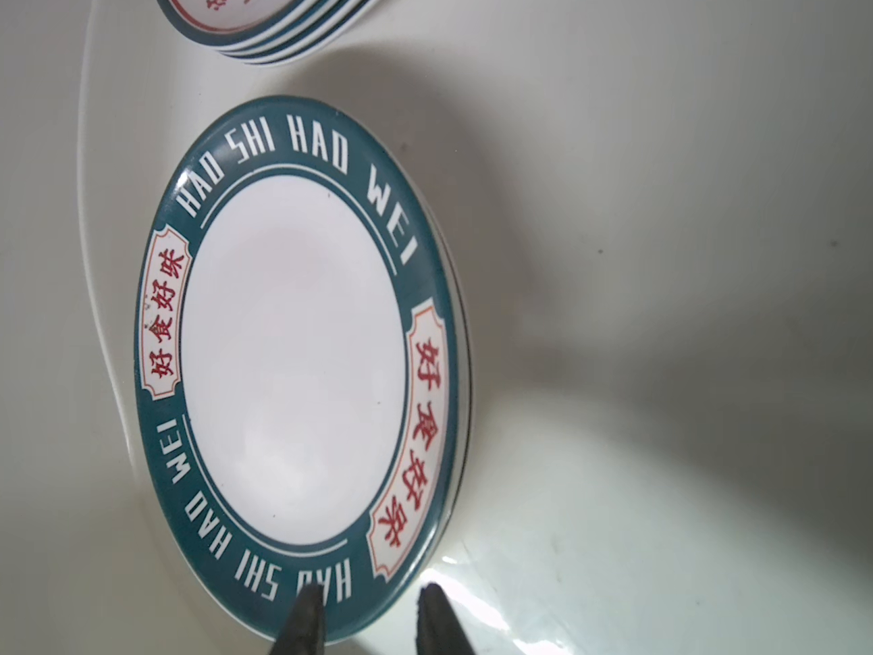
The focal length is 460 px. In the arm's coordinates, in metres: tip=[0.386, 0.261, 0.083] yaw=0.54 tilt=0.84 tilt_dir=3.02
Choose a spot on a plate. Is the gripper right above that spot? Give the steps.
Plate: at (301, 371)
Where the gripper would land: (493, 521)
Gap right in the picture ≈ -0.071 m
Gap up in the picture ≈ 0.041 m
Picture right, in the arm's axes = (cos(yaw), sin(yaw)) = (cos(0.54), sin(0.54)) = (0.858, 0.514)
Picture up, in the arm's axes = (-sin(yaw), cos(yaw)) = (-0.514, 0.858)
Move = gap right * picture right + gap up * picture up = -0.071 * (0.858, 0.514) + 0.041 * (-0.514, 0.858) = (-0.082, -0.001) m
Target = tip + move = (0.386, 0.261) + (-0.082, -0.001) = (0.304, 0.260) m
Distance to move = sqrt((-0.082)^2 + (-0.001)^2) = 0.082 m
Lined up (within 0.02 m)? 0.082 >= 0.02, so no
